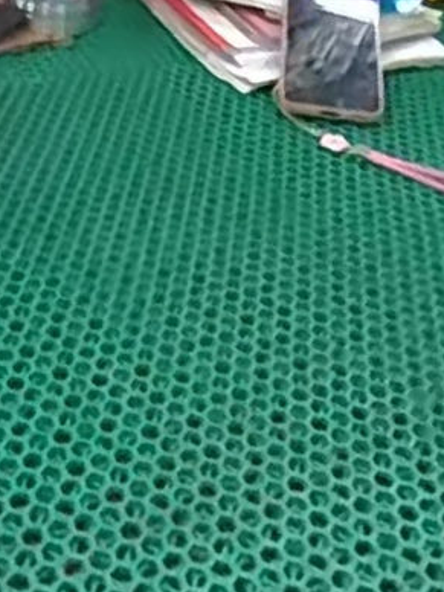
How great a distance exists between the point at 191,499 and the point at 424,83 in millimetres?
473

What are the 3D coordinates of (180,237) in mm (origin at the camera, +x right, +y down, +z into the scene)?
(-25, -36, 613)

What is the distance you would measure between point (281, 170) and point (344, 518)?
0.293 metres

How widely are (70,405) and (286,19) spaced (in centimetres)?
42.2

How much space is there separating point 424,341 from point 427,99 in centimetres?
29.4

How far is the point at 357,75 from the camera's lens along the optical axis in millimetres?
778

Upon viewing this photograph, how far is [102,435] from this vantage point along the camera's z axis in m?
0.485

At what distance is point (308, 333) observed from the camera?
55.8 centimetres

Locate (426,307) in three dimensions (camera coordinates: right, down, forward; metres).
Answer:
(0.119, 0.006, 0.591)

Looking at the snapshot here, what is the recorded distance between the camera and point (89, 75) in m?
0.772

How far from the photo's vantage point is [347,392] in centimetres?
52.7

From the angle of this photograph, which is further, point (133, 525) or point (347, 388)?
point (347, 388)

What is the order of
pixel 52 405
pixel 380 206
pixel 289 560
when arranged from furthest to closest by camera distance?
pixel 380 206 → pixel 52 405 → pixel 289 560

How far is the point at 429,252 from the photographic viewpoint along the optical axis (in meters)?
0.633

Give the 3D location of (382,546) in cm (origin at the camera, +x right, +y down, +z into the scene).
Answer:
(7.1, 11.1, 45.4)

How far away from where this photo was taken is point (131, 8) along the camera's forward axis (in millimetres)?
871

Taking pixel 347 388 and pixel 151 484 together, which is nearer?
pixel 151 484

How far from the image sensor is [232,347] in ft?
1.779

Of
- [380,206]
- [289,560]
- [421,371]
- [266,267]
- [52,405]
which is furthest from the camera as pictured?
[380,206]

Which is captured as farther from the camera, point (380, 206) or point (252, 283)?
point (380, 206)

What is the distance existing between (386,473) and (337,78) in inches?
14.81

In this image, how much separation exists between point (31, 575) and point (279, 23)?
52.1cm

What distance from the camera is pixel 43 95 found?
735 mm
